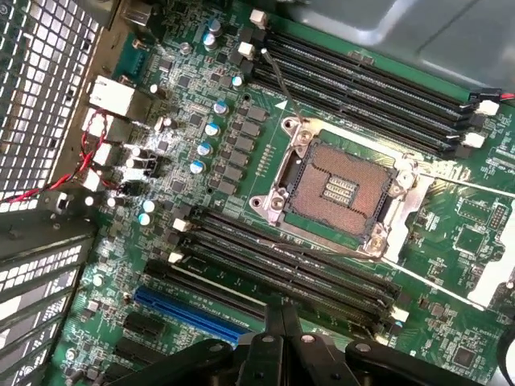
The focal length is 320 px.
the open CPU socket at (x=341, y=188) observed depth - 21cm
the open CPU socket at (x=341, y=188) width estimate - 9cm
